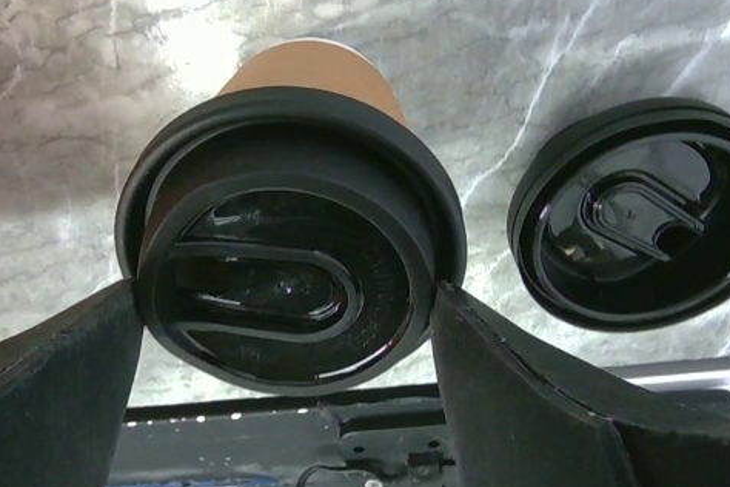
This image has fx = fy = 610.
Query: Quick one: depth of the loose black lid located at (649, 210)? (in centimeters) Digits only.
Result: 22.3
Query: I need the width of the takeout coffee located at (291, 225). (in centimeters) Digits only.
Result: 7.9
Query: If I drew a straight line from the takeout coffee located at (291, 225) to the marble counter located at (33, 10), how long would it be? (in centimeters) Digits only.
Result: 14.4
